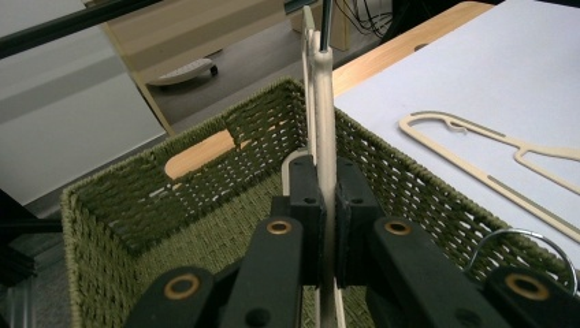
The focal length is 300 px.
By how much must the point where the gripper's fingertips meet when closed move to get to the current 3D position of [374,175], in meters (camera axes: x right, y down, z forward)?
(0.070, 0.004, 0.170)

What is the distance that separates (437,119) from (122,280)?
433 mm

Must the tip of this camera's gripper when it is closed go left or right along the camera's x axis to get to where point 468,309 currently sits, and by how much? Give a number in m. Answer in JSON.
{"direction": "right", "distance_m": 0.019}

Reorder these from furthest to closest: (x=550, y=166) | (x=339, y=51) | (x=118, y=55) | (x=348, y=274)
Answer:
(x=339, y=51) → (x=118, y=55) → (x=550, y=166) → (x=348, y=274)

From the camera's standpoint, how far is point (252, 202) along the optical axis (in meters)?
0.371

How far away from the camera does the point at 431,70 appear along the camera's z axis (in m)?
0.508

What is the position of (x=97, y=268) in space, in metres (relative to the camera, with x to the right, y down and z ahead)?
(-0.161, 0.087, 0.246)

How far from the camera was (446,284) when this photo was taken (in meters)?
0.053

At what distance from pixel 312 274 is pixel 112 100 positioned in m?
1.427

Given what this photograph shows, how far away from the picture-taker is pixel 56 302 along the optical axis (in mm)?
1005

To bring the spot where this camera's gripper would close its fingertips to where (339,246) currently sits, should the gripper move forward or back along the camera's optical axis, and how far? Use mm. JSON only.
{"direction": "back", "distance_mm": 32}

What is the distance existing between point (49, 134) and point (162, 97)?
753 mm

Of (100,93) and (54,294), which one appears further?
(100,93)

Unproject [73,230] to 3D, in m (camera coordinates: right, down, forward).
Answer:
(-0.179, 0.055, 0.243)

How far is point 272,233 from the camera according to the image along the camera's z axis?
0.229 ft

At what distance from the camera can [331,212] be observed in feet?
0.285

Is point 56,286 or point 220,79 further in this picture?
point 220,79

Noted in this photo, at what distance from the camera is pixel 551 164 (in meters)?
0.342

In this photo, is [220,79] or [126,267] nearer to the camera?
[126,267]

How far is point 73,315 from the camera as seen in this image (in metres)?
0.187

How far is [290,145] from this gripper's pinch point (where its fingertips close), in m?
0.294

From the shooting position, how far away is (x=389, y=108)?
18.09 inches

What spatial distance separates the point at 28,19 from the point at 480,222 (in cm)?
134.7

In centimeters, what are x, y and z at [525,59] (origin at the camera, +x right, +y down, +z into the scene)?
(38.7, -17.2, 48.4)

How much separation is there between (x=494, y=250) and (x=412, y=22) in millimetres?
1639

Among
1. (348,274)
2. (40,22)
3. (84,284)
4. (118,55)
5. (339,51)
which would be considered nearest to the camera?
(348,274)

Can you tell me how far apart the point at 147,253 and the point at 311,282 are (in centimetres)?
32.5
